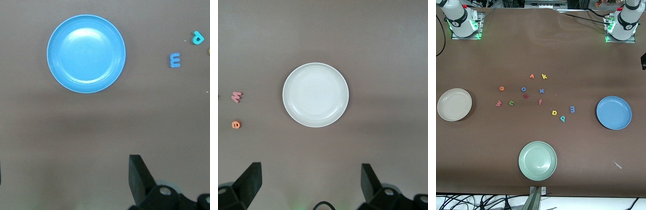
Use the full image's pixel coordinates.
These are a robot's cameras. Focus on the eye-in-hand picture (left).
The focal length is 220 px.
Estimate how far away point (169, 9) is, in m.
0.547
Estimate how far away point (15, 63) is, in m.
0.584
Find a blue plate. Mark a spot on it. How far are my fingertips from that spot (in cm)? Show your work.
Where the fingertips would meet: pixel (65, 159), depth ~ 16.4 cm
Blue plate: pixel (86, 53), depth ~ 56.6 cm
Forward = object depth - fingertip depth = 56.6 - 16.4 = 40.2 cm
Right of the fingertips ~ 3.0 cm
Down from the fingertips ~ -12.2 cm
Straight-line distance = sqrt(forward**2 + right**2 + down**2) = sqrt(40.2**2 + 3.0**2 + (-12.2)**2) = 42.1 cm
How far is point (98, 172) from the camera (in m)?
0.630
